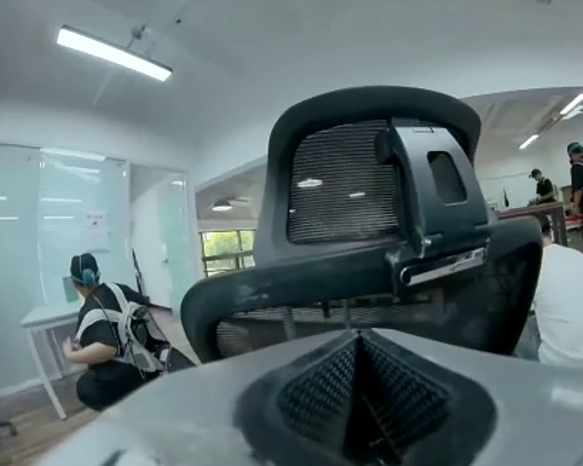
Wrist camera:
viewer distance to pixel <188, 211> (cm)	336.8
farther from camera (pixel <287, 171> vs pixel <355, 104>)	pixel <287, 171>
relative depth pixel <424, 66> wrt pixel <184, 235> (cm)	-192.4
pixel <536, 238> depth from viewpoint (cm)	17.6
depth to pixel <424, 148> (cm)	14.4
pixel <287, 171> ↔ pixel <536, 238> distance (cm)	35.2
